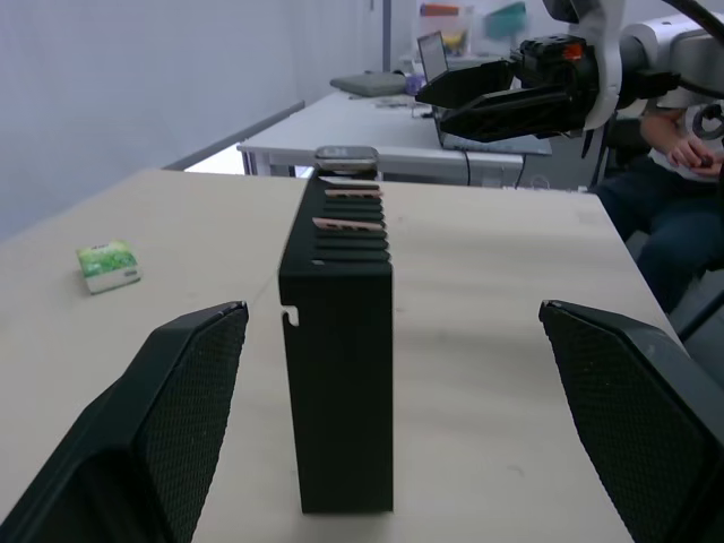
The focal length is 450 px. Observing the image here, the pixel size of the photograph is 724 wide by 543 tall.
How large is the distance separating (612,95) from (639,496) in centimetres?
29.4

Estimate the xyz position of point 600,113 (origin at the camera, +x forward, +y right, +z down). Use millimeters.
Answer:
(296, 161, -106)

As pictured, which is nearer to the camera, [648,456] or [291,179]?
[648,456]

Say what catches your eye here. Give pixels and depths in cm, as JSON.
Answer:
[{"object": "seated person", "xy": [679, 169], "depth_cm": 102.5}]

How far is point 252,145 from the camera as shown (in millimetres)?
1042

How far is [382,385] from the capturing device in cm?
20.0

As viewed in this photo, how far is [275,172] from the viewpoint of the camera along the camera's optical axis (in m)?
1.071

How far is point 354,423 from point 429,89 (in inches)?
10.01

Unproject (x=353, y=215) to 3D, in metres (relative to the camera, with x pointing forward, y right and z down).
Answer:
(0.203, -0.003, -0.025)

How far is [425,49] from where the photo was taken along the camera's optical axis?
91.8 cm

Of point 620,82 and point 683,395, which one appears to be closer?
point 683,395

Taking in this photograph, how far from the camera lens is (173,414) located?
66mm

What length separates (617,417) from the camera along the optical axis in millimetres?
75

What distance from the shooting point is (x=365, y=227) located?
192mm

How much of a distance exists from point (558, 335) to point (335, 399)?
128 mm

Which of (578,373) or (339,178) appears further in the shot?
(339,178)

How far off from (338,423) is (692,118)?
0.406 m

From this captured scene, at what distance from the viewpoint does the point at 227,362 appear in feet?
0.301
